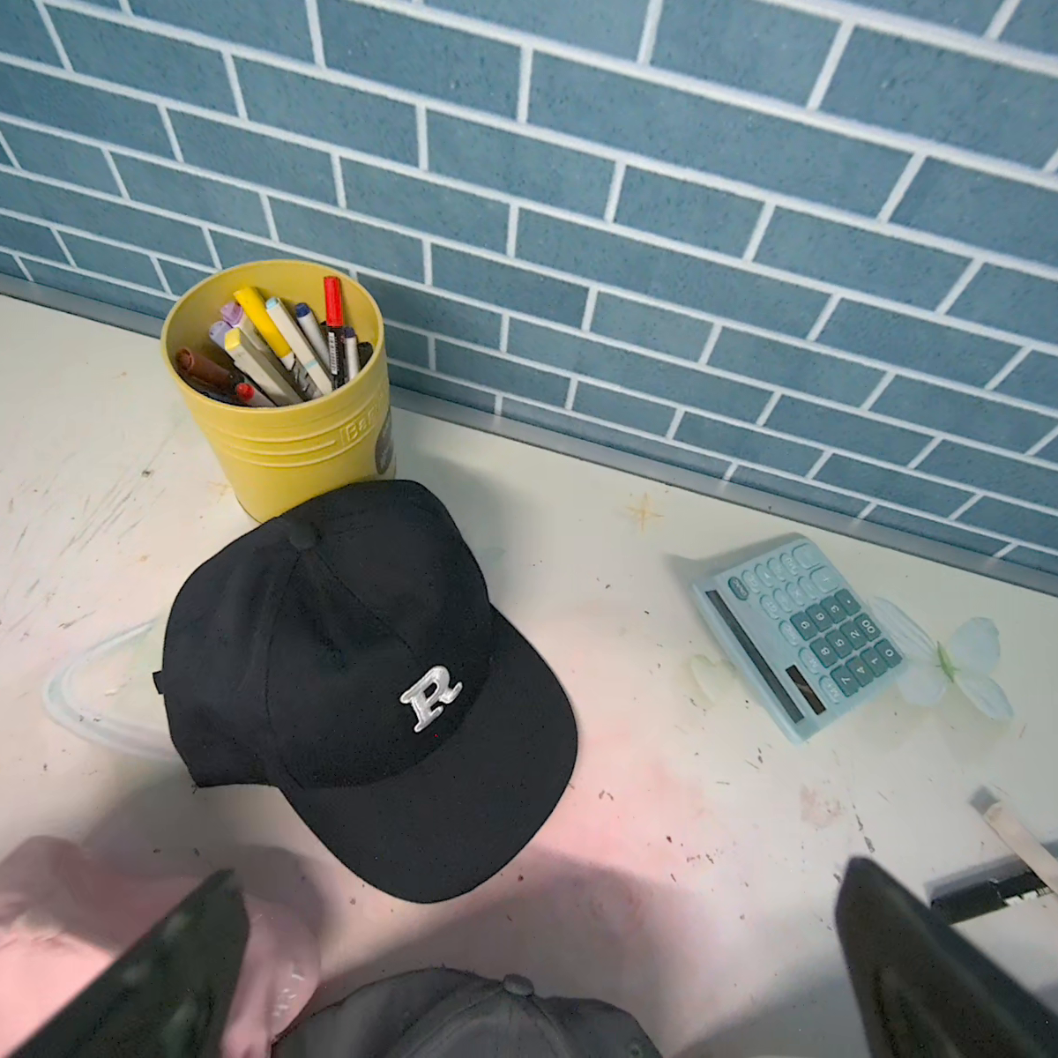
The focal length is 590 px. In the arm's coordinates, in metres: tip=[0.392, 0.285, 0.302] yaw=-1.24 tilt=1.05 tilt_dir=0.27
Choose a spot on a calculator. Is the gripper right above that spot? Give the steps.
Calculator: at (799, 633)
Where the gripper would land: (473, 947)
Error right in the picture ~ 0.229 m
Error up in the picture ~ 0.187 m
Picture right, in the arm's axes = (cos(yaw), sin(yaw)) = (cos(-1.24), sin(-1.24)) = (0.325, -0.946)
Picture up, in the arm's axes = (-sin(yaw), cos(yaw)) = (0.946, 0.325)
Move = error right * picture right + error up * picture up = 0.229 * (0.325, -0.946) + 0.187 * (0.946, 0.325) = (0.251, -0.156) m
Goal = tip + move = (0.392, 0.285) + (0.251, -0.156) = (0.643, 0.129) m
Length of the move = sqrt(0.251**2 + (-0.156)**2) = 0.296 m
Lined up (within 0.02 m)? 0.296 >= 0.02, so no
